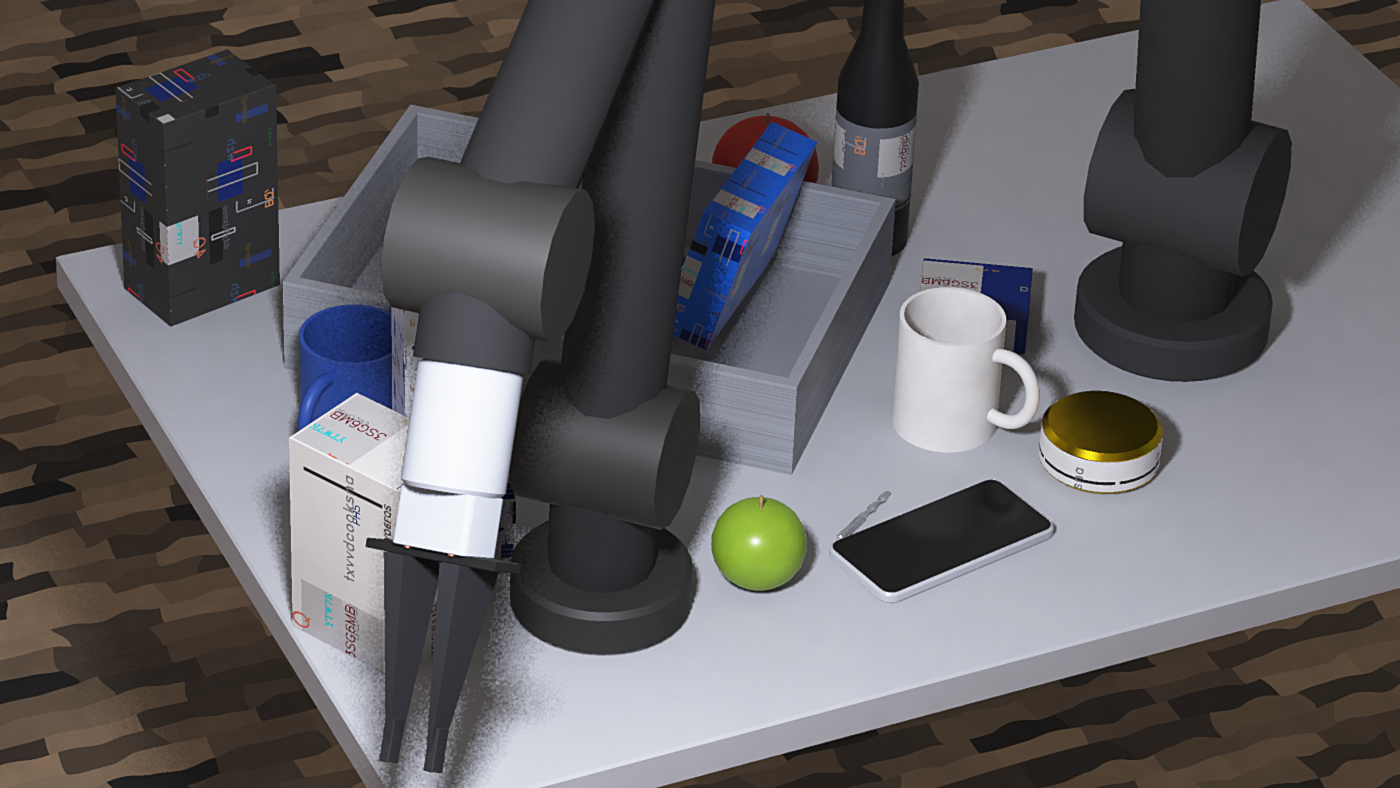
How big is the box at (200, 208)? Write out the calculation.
Physical size ≈ 18.6 cm
Edges: (194, 61), (205, 313)
Size in pixels = √((205 - 194)² + (313 - 61)²) = 252 px
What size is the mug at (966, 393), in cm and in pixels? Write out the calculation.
Physical size ≈ 11.3 cm
Edges: (962, 450), (974, 291)
Size in pixels = √((974 - 962)² + (450 - 291)²) = 159 px
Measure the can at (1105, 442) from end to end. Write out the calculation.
Physical size ≈ 8.4 cm
Edges: (1040, 436), (1160, 448)
Size in pixels = √((1160 - 1040)² + (448 - 436)²) = 121 px
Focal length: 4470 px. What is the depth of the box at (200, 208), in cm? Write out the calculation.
Distance from the camera = focal length × physical size / size in pixels = 4470 × 18.6 / 252 = 329.9 cm
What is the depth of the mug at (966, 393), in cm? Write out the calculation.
Distance from the camera = focal length × physical size / size in pixels = 4470 × 11.3 / 159 = 317.7 cm
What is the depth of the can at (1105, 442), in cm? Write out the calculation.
Distance from the camera = focal length × physical size / size in pixels = 4470 × 8.4 / 121 = 310.3 cm
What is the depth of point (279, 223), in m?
3.370
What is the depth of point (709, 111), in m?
4.767
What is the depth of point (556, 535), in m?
2.944
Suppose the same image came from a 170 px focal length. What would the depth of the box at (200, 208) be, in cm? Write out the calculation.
Distance from the camera = focal length × physical size / size in pixels = 170 × 18.6 / 252 = 12.5 cm
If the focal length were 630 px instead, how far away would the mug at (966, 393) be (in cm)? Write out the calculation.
Distance from the camera = focal length × physical size / size in pixels = 630 × 11.3 / 159 = 44.8 cm
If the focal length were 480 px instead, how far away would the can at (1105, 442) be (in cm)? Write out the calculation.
Distance from the camera = focal length × physical size / size in pixels = 480 × 8.4 / 121 = 33.3 cm
